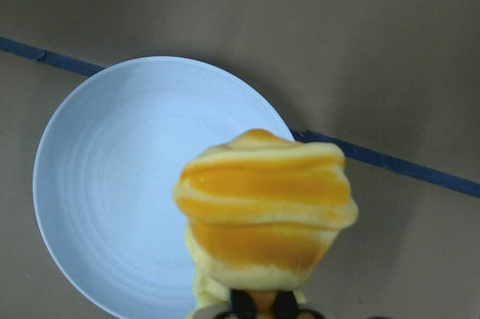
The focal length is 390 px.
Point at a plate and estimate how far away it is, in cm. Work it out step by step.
Location: (120, 139)
Edge pixels: (77, 288), (208, 64)
Size in the image = √((208 − 77)² + (288 − 64)²) = 259 px
Real size ≈ 19.4 cm
Distance from the camera = focal length × real size / size in the image = 390 × 19.4 / 259 = 29.2 cm
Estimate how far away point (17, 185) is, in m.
0.32
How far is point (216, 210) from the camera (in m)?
0.12
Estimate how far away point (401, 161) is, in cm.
28.0
